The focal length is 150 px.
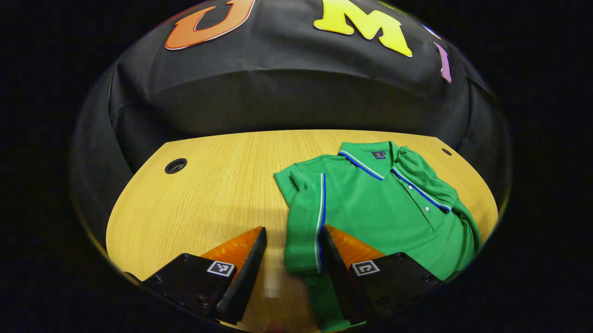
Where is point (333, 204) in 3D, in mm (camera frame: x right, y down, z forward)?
(45, 49, 170)

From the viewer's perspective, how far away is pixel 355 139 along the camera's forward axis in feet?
1.089

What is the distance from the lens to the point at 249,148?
0.283 m

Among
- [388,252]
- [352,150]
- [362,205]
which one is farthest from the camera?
[352,150]

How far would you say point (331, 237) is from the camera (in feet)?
0.369

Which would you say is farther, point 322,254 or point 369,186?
point 369,186

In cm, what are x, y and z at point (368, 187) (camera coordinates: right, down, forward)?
(10.4, 3.0, 19.5)

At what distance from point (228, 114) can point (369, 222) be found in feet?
1.200

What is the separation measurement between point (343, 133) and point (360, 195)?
0.755 ft

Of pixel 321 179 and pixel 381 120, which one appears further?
pixel 381 120

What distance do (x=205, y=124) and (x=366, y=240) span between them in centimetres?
41.1

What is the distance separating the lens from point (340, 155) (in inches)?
10.19

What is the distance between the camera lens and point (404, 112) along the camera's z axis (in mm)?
357

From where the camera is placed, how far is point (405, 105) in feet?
1.110

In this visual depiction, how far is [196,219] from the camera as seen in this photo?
14.0 centimetres

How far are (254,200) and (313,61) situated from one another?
1.127 ft

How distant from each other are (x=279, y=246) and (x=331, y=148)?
230 mm

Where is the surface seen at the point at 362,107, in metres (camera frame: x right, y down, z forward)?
(0.186, -0.197, 0.357)

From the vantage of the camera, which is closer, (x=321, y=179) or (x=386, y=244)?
(x=386, y=244)

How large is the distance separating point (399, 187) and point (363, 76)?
321 millimetres

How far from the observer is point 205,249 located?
11.2 centimetres

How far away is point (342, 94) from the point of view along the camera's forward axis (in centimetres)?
32.4

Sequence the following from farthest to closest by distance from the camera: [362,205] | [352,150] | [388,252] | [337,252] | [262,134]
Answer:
[262,134] > [352,150] > [362,205] > [388,252] > [337,252]
